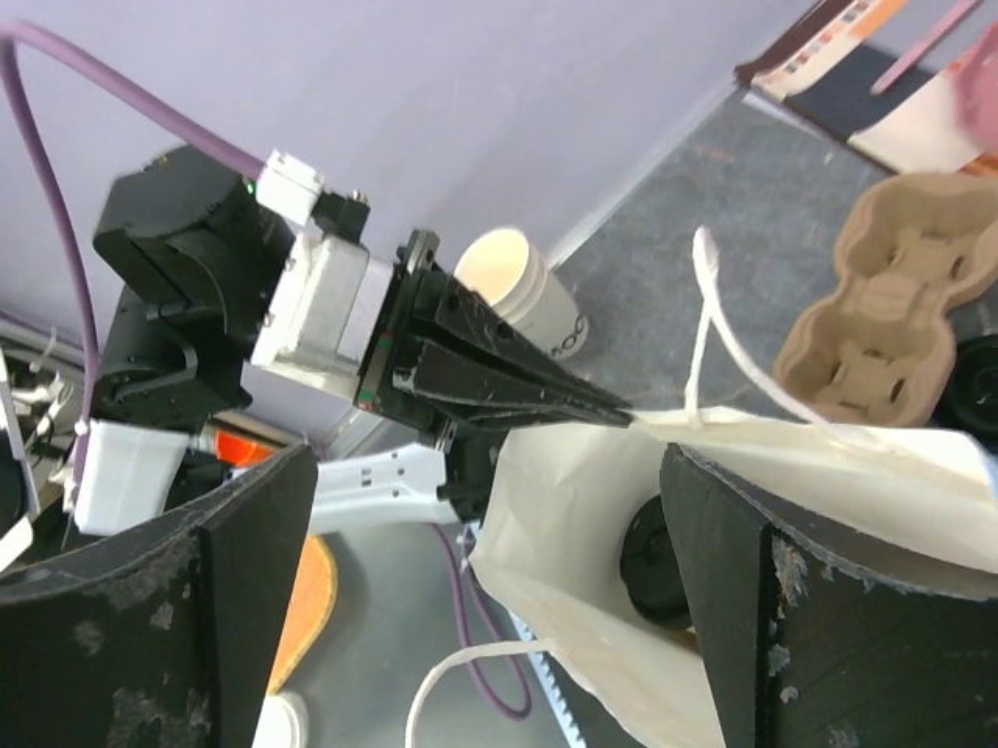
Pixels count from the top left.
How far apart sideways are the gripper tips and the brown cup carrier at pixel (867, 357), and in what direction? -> 29.0 cm right or so.
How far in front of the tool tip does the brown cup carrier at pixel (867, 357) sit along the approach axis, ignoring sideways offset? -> 23.0 cm ahead.
